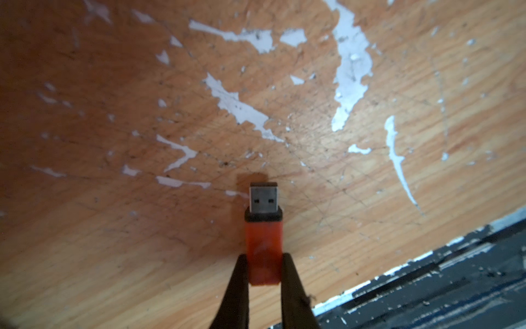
Measured end to end, the orange usb drive is approximately 0.048 m.
